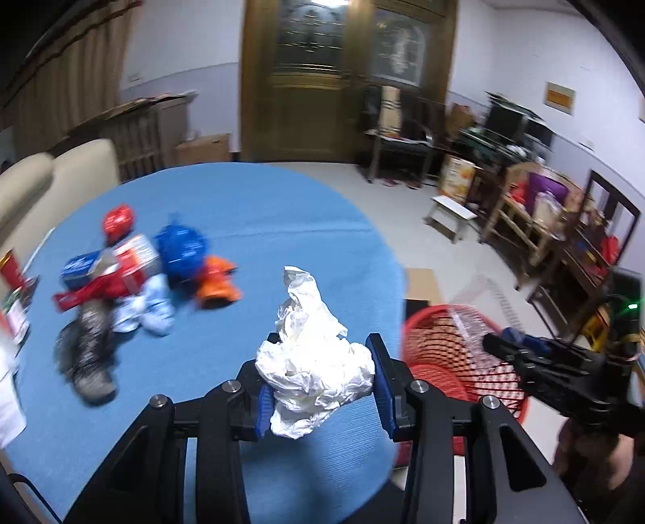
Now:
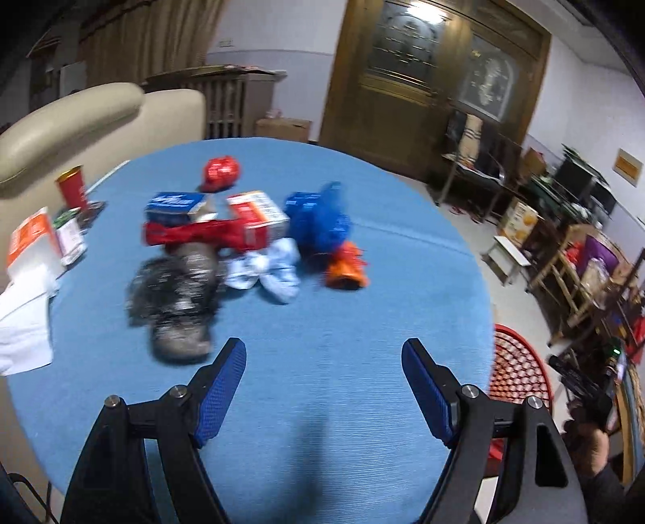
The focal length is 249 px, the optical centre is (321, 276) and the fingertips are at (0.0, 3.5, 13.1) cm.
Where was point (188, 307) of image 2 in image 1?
[89, 358]
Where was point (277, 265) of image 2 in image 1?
[150, 303]
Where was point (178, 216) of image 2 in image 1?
[83, 278]
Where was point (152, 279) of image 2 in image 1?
[70, 339]
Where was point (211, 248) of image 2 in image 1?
[102, 302]
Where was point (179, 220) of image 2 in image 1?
[85, 281]
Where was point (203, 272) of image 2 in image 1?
[94, 326]
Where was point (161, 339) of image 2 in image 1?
[78, 388]
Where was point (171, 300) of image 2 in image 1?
[78, 354]
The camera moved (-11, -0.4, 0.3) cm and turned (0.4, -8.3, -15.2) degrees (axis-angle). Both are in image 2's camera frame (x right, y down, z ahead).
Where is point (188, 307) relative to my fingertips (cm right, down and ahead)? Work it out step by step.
Same point in image 1: (89, 358)
Lens distortion: too large to triangulate
Depth by eye ≈ 18.2 cm
Right of the camera ≈ -10.9 cm
Down from the camera ≈ 2.5 cm
Offset = (right, down, depth) − fingertips = (-10.9, 2.5, 18.2) − (0.0, 3.5, 13.1) = (-10.9, -1.0, 5.1) cm
Is that point where the fingertips would close? no
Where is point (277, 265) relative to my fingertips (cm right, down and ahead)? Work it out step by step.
Same point in image 1: (150, 303)
Lens distortion: too large to triangulate
Depth by eye ≈ 24.2 cm
Right of the camera = (x − centre x) × depth ÷ focal length = (277 − 321) × 24.2 ÷ 249 = -4.3 cm
Down from the camera = (y − centre y) × depth ÷ focal length = (265 − 276) × 24.2 ÷ 249 = -1.1 cm
Offset = (right, down, depth) − fingertips = (-4.3, -1.1, 24.2) − (0.0, 3.5, 13.1) = (-4.3, -4.6, 11.1) cm
Is that point where the fingertips would close? no
